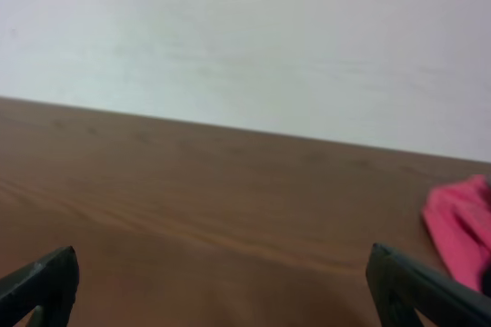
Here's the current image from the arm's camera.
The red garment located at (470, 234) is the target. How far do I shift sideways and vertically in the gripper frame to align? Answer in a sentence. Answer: It's 301 millimetres right and 155 millimetres down in the gripper's frame.
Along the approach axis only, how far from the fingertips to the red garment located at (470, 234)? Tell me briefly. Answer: Around 215 millimetres to go.
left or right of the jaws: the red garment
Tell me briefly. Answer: Right, judging by the image.
